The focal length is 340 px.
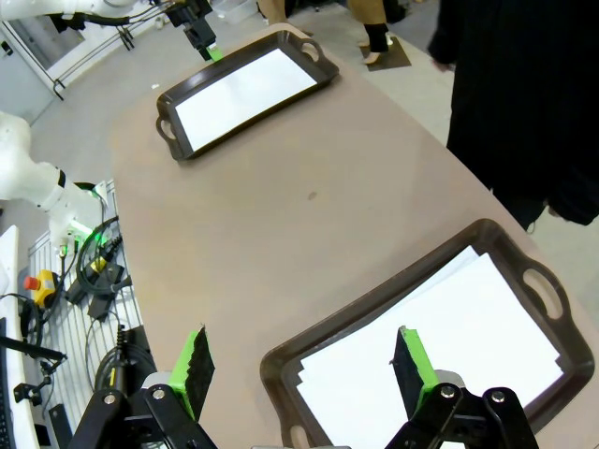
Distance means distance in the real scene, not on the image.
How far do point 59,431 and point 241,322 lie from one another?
657mm

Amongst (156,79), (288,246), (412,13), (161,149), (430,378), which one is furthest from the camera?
(156,79)

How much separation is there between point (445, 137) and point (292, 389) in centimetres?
155.3

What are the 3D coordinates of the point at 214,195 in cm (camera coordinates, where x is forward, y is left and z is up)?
(60.3, 15.9, 7.0)

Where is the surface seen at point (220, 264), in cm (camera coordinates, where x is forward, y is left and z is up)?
(53.5, 13.1, -4.9)

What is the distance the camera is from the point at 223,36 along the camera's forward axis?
2690 millimetres

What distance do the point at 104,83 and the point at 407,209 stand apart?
146.13 inches

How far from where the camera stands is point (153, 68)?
2756 millimetres

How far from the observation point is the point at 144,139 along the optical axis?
74.3 cm

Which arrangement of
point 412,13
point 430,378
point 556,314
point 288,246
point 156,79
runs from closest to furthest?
point 430,378 → point 556,314 → point 288,246 → point 412,13 → point 156,79

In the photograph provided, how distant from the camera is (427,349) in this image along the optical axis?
1.312 ft

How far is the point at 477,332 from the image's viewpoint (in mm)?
392

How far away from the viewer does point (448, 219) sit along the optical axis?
47.7 cm

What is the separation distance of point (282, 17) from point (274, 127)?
1.797 metres

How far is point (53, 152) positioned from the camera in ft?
8.657

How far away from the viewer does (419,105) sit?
1721 mm

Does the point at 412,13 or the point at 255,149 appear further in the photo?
the point at 412,13

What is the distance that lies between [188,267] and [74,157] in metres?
2.720

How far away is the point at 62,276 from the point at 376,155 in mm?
827

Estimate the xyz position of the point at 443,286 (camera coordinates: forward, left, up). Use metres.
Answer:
(0.430, -0.192, -0.071)

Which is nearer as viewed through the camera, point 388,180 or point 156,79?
point 388,180

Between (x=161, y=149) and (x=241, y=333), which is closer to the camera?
(x=241, y=333)

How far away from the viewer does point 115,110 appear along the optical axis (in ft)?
8.468
